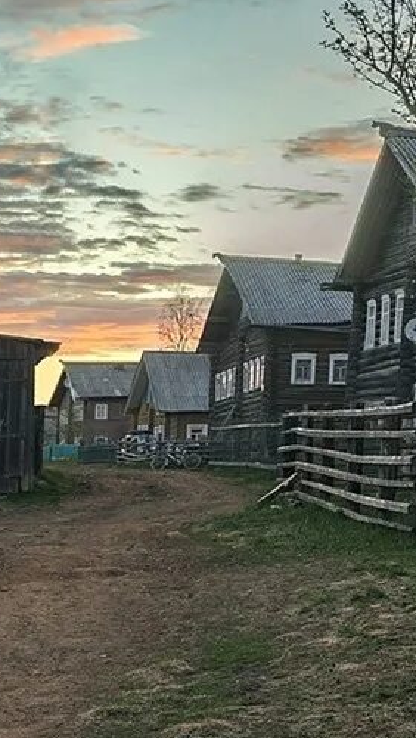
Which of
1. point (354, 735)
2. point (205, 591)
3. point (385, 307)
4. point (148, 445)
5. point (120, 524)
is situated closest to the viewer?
point (354, 735)

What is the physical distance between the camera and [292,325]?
156ft

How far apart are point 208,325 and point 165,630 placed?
44.2m

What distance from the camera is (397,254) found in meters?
36.9

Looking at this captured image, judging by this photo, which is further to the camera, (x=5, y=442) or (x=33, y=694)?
(x=5, y=442)

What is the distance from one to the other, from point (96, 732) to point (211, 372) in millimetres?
50048

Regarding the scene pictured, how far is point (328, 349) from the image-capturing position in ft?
158

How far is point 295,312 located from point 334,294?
2343 millimetres

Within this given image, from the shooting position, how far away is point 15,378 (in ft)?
96.8

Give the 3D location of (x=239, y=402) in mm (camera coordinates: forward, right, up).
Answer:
(52118, 1203, -1247)

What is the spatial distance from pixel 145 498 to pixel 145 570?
578 inches

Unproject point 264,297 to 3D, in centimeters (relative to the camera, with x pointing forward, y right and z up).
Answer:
(4950, 207, 261)

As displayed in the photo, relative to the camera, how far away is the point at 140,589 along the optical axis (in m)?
14.2

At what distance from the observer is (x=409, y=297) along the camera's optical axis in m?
35.8

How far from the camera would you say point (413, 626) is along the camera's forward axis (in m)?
10.4

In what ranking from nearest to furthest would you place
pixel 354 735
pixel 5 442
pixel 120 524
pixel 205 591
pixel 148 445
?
1. pixel 354 735
2. pixel 205 591
3. pixel 120 524
4. pixel 5 442
5. pixel 148 445

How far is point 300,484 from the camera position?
23099 millimetres

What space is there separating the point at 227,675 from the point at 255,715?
120cm

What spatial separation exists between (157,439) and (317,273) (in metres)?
10.8

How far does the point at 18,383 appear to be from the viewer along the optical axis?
29.5m

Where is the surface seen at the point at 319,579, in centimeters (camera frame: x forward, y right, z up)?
(1365, 110, -206)

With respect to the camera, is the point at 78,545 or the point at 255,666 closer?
the point at 255,666
